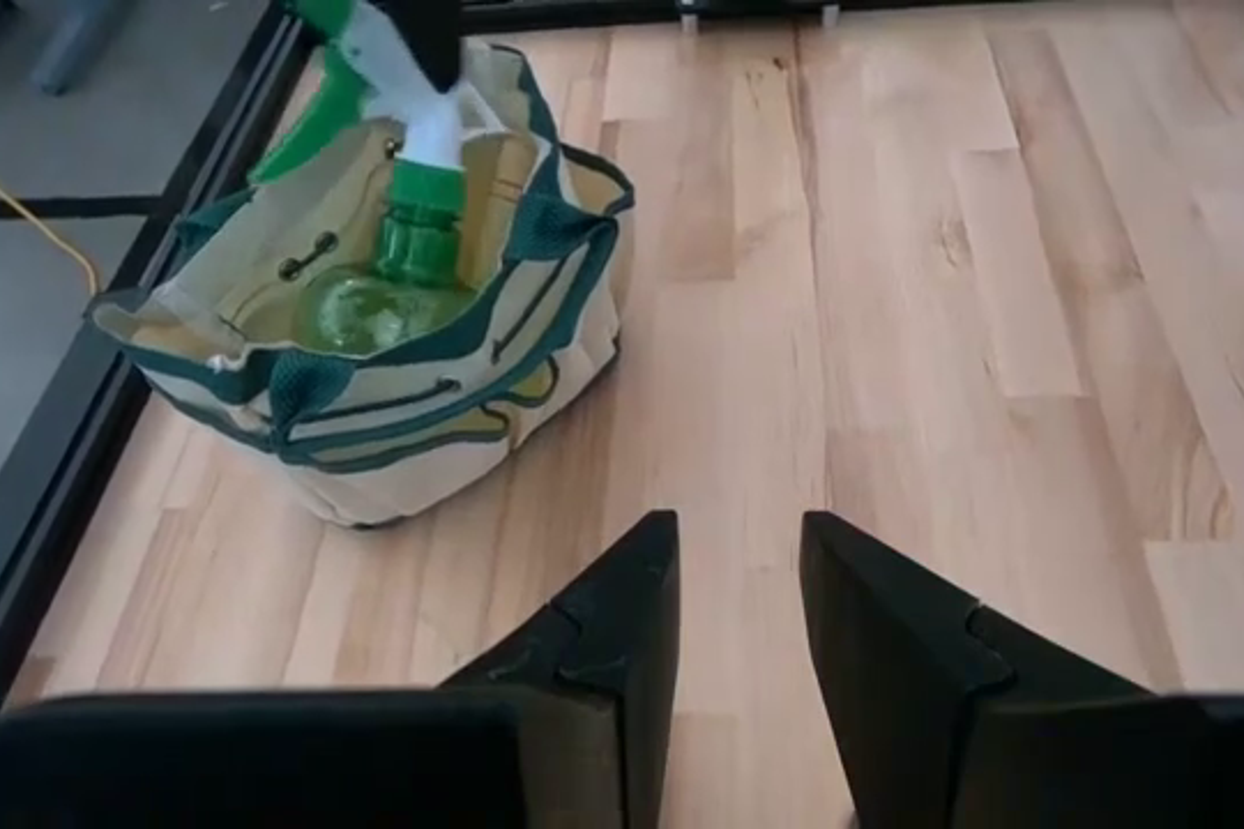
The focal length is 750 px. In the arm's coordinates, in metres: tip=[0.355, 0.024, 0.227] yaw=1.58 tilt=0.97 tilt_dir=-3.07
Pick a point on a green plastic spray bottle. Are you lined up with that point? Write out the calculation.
Green plastic spray bottle: pixel (376, 302)
Spot straight below the gripper: (759, 804)
Error right in the image ≈ -0.139 m
Error up in the image ≈ 0.158 m
Image right, in the arm's axes = (cos(yaw), sin(yaw)) = (cos(1.58), sin(1.58)) = (-0.009, 1.000)
Image up, in the arm's axes = (-sin(yaw), cos(yaw)) = (-1.000, -0.009)
Move = error right · image right + error up · image up = -0.139 · (-0.009, 1.000) + 0.158 · (-1.000, -0.009) = (-0.157, -0.140) m
Goal = tip + move = (0.355, 0.024) + (-0.157, -0.140) = (0.198, -0.116) m
Distance to move = √((-0.157)² + (-0.140)²) = 0.210 m
Lined up (within 0.02 m)? 0.210 ≥ 0.02, so no
